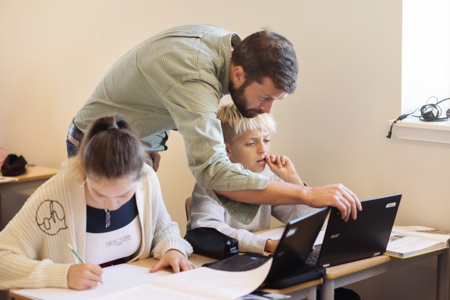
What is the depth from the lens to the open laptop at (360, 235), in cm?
291.3
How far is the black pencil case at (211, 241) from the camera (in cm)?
303.8
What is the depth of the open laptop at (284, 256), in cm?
274.5
